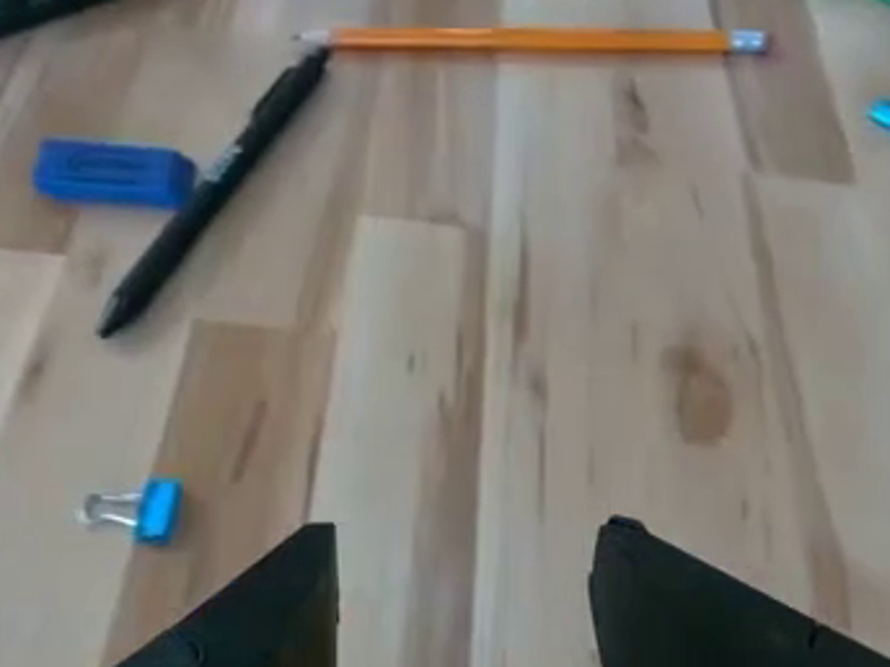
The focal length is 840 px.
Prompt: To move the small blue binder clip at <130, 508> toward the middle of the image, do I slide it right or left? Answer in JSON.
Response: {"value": "right"}

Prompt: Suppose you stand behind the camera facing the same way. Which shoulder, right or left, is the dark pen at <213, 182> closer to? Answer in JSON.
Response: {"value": "left"}

